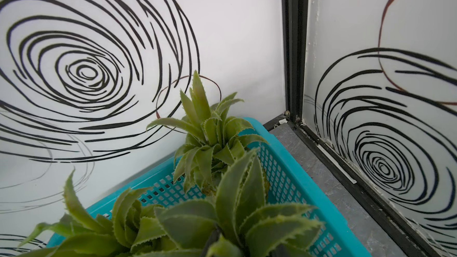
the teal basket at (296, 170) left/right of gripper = right
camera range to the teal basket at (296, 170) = 223mm
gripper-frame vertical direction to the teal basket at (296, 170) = down
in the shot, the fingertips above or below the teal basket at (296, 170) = below
